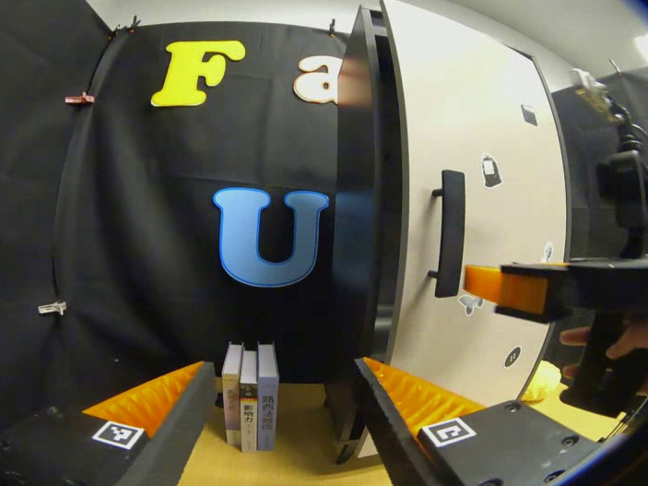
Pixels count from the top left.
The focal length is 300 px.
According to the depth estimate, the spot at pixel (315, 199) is 0.807 m from the camera.
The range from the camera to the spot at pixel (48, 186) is 0.528 m.
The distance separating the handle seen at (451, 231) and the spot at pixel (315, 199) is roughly 0.565 m.
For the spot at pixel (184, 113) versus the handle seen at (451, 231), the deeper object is the spot at pixel (184, 113).
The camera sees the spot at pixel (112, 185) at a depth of 0.672 m.
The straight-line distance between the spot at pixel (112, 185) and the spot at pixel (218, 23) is 0.790 m.
